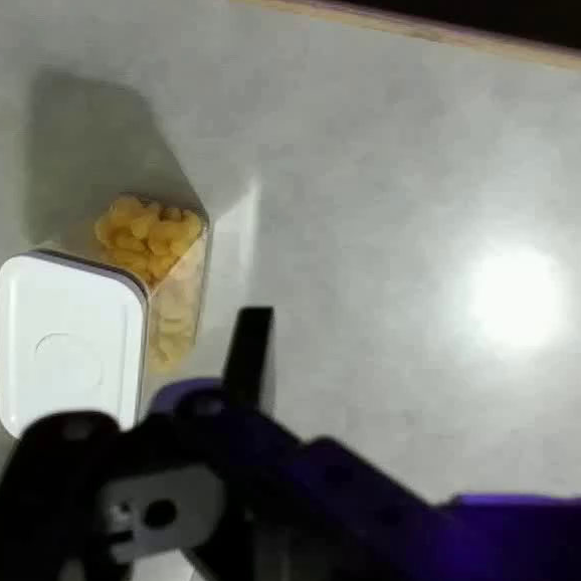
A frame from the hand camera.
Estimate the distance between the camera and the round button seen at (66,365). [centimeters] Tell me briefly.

Estimated at 52.1 cm.

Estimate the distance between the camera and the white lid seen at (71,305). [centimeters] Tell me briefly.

Estimated at 49.9 cm.

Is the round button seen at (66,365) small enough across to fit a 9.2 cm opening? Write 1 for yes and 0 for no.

1

